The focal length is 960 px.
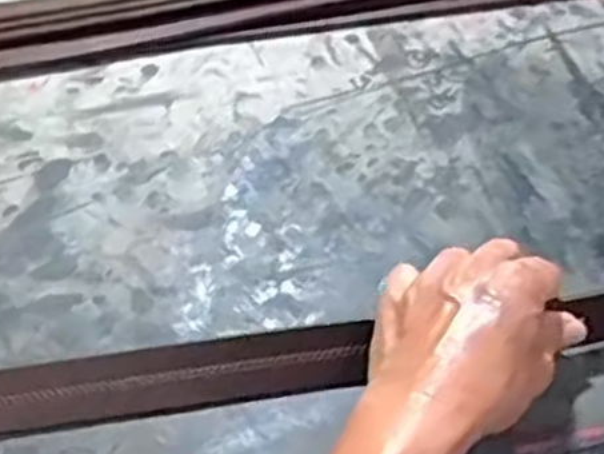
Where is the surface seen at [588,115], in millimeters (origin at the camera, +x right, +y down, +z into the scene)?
(175, -67, 624)

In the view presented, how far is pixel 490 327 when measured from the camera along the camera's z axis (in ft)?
1.45

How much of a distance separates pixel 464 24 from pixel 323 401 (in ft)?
0.98

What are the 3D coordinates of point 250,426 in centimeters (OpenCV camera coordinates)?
(-2.8, 10.5, 49.8)

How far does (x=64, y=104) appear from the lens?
2.038 ft

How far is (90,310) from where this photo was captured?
0.53m

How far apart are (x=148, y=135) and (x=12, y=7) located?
6.26 inches

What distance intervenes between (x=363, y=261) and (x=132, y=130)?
0.17 m

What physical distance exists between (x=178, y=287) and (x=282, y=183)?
0.09 metres

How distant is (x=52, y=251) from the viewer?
0.55 m

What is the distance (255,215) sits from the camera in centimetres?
57.3

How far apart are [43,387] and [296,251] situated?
165mm

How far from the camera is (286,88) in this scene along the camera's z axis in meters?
0.63

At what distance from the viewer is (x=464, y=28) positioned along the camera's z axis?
67.2cm

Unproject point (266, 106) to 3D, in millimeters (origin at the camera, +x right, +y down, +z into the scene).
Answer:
(-25, -76, 623)

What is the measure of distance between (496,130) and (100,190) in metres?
0.25

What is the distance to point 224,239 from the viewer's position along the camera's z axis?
56.3cm

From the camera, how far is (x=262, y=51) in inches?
25.59
